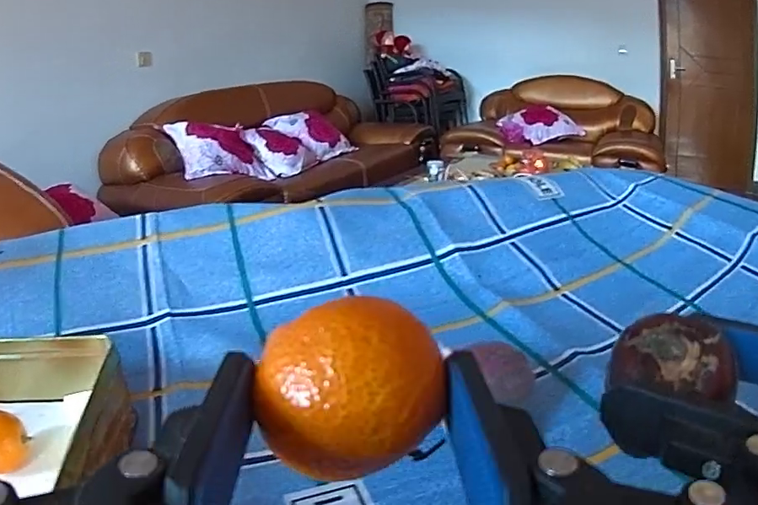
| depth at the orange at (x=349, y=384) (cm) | 10 |
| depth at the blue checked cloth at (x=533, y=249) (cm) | 43 |
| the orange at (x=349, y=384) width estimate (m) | 0.04 |
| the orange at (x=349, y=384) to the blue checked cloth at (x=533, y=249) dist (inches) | 15 |
